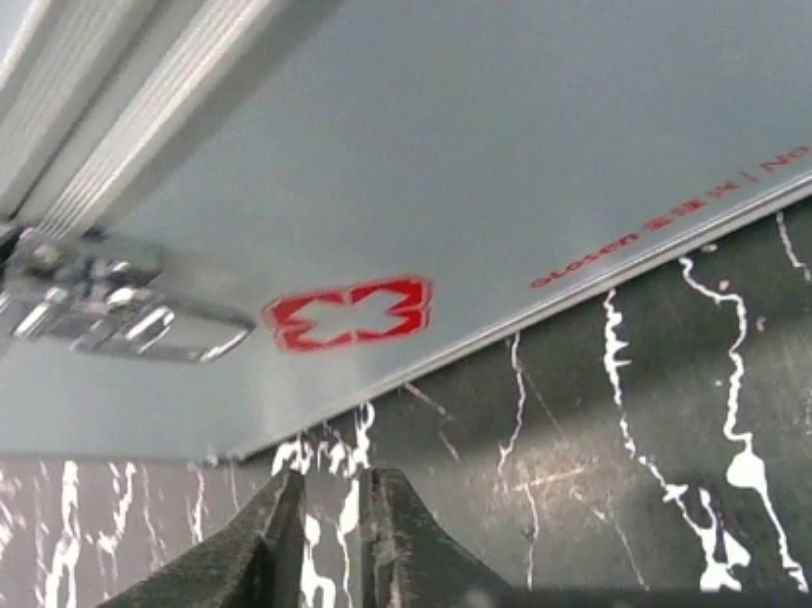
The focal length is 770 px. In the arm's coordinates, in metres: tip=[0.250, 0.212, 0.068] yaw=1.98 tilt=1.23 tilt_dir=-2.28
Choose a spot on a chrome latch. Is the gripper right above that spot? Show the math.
Chrome latch: at (85, 291)
Spot straight below the gripper: (515, 485)
Gap right in the image ≈ 0.006 m, ignoring height (the point only appears left of the landing spot because of the viewpoint)
Gap up in the image ≈ 0.028 m
Image right, in the arm's axes = (cos(yaw), sin(yaw)) = (cos(1.98), sin(1.98)) = (-0.398, 0.917)
Image up, in the arm's axes = (-sin(yaw), cos(yaw)) = (-0.917, -0.398)
Move = gap right * image right + gap up * image up = 0.006 * (-0.398, 0.917) + 0.028 * (-0.917, -0.398) = (-0.028, -0.006) m
Target = tip + move = (0.250, 0.212) + (-0.028, -0.006) = (0.222, 0.206) m
Distance to move = sqrt((-0.028)^2 + (-0.006)^2) = 0.029 m
Lined up (within 0.02 m)? 0.029 >= 0.02, so no
